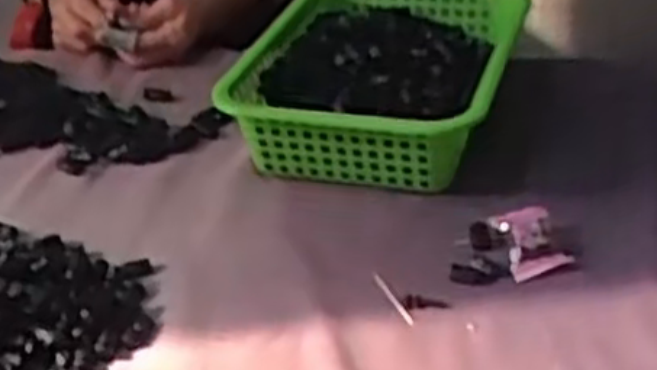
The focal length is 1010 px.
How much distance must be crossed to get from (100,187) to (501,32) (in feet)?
1.282

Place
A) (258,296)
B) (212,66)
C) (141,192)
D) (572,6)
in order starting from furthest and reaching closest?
(572,6), (212,66), (141,192), (258,296)

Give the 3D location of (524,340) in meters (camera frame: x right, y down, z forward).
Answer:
(0.127, 0.101, 0.654)

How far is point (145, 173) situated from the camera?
0.877m

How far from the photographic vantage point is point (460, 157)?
0.798 metres

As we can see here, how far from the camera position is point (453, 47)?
891mm

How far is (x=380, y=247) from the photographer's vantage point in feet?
2.464

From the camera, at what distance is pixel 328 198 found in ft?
2.717

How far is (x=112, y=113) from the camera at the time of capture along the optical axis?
0.941 m

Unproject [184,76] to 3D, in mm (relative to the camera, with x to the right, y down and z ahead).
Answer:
(-144, -109, 1025)

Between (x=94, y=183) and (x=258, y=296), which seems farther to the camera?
(x=94, y=183)

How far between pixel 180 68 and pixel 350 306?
0.425 m

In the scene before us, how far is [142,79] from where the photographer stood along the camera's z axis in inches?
40.80

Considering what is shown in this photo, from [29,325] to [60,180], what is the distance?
0.731 feet

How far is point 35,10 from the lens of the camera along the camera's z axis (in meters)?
1.222

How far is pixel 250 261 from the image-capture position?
0.734 meters

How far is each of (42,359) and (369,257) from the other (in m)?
0.240

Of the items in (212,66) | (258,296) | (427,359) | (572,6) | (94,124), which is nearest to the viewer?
(427,359)

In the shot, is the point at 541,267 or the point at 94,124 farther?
the point at 94,124

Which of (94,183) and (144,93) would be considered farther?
(144,93)

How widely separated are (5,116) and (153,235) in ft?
0.798

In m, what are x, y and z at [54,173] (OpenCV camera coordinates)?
(-0.234, -0.010, 0.868)

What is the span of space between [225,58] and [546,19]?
96.8cm
